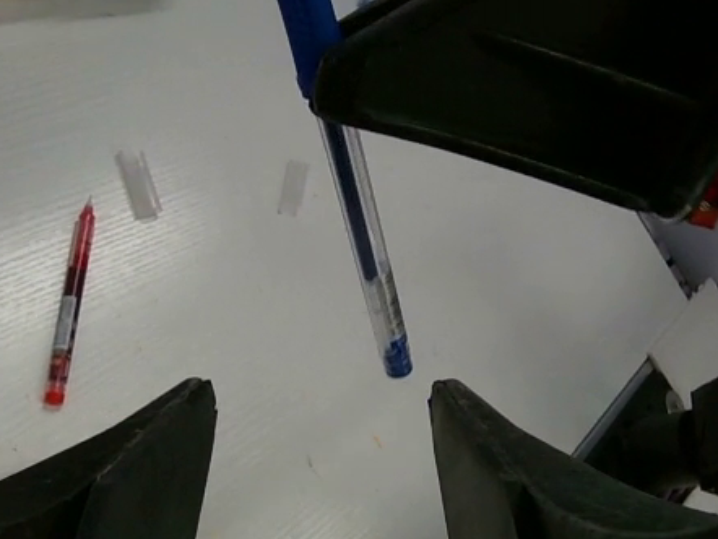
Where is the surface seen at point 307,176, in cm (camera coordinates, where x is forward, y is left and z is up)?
(46.9, 3.7, 6.7)

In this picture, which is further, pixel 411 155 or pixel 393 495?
pixel 411 155

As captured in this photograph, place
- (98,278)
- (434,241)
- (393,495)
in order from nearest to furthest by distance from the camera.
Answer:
1. (98,278)
2. (393,495)
3. (434,241)

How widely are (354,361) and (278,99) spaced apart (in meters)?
0.202

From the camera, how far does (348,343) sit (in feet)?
1.434

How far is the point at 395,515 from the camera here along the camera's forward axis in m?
0.409

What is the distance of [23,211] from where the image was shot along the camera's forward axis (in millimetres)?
347

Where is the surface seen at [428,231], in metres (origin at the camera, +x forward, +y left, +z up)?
(0.520, -0.055, 0.030)

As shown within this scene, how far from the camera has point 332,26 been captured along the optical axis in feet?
0.436

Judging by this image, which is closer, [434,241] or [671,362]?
[434,241]

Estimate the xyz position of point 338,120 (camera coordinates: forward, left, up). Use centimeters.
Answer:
(13.8, 0.4, 3.1)

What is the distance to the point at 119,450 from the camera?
3.75 inches

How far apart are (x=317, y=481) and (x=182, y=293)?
14.3 cm

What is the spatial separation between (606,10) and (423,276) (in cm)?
37.1

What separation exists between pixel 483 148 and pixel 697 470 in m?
0.450

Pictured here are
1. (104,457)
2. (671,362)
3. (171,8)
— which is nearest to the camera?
(104,457)

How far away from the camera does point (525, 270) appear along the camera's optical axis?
22.50 inches

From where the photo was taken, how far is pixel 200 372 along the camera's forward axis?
1.214 ft

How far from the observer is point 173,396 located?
0.126 metres

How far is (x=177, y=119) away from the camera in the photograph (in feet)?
1.393

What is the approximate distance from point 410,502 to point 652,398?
307 millimetres

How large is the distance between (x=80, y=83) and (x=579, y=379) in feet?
1.495
